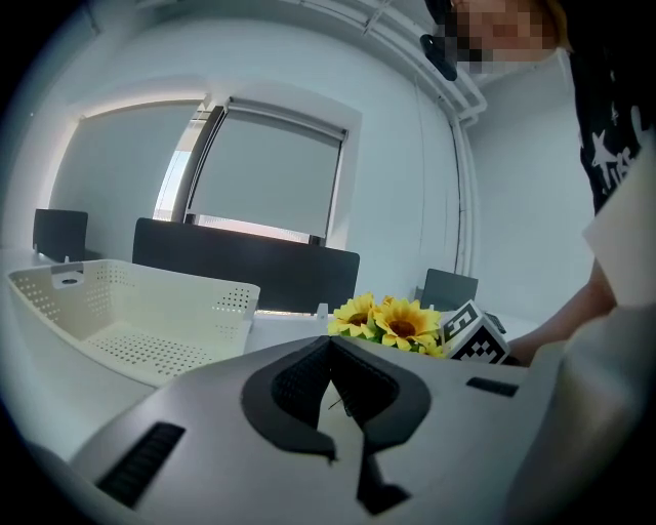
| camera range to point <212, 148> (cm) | 56 |
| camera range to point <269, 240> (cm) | 45 |
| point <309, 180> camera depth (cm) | 75 |
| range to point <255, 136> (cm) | 62 |
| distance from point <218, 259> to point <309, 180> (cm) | 59 |
